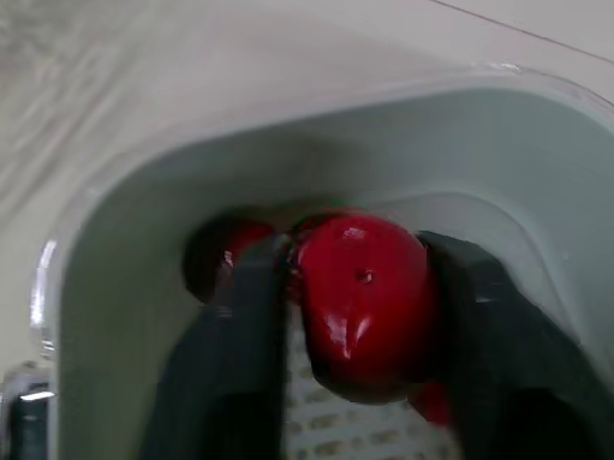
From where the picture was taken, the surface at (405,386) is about 79 millimetres away.
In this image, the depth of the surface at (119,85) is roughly 219 millimetres.
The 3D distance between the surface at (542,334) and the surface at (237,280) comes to 45 millimetres.
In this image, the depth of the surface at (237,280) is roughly 75 millimetres.
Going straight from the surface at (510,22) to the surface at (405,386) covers 203 millimetres.
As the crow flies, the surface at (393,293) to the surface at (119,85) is 192 millimetres.
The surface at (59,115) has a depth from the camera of 214 millimetres.
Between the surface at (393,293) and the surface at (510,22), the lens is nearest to the surface at (393,293).
